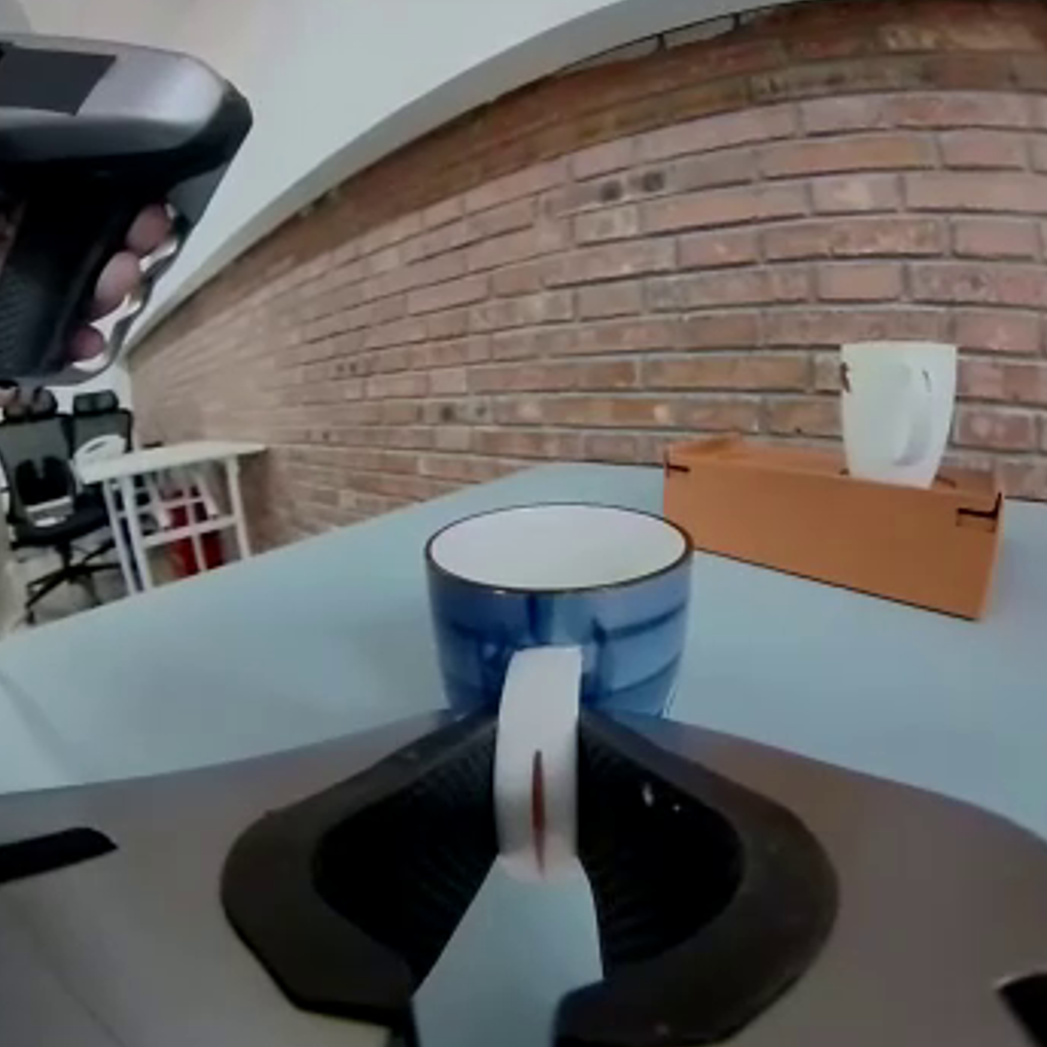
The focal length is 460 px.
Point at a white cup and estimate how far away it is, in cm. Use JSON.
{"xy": [896, 415], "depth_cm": 23.3}
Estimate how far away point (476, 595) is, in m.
0.114
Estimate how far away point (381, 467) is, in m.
1.102
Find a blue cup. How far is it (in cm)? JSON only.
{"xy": [558, 598], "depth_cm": 11.0}
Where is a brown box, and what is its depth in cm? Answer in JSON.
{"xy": [832, 518], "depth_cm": 26.6}
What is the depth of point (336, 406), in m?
1.176
